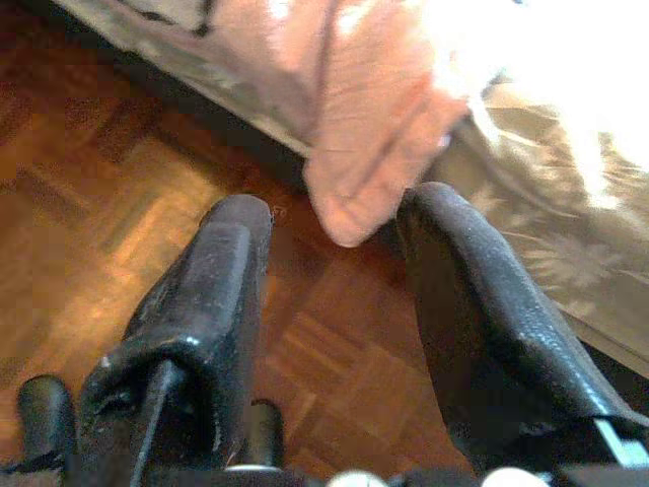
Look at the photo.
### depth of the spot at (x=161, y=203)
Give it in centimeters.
68.6 centimeters

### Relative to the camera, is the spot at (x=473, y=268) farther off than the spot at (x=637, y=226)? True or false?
false

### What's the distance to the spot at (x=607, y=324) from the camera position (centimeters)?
46.8 centimeters

